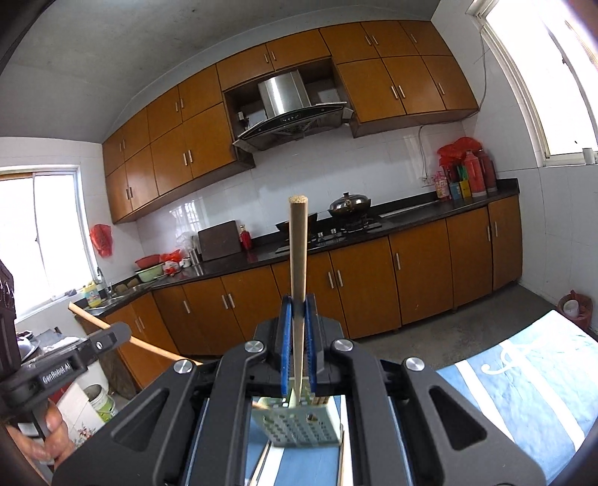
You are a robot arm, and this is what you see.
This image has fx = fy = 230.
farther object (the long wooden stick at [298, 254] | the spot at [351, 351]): The long wooden stick at [298, 254]
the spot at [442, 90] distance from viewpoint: 1.25m
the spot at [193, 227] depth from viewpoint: 2.16m
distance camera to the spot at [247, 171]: 1.98m
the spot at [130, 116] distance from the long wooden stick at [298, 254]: 2.79m
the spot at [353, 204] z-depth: 1.52m
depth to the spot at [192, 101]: 1.54m
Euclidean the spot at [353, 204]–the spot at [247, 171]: 1.03m
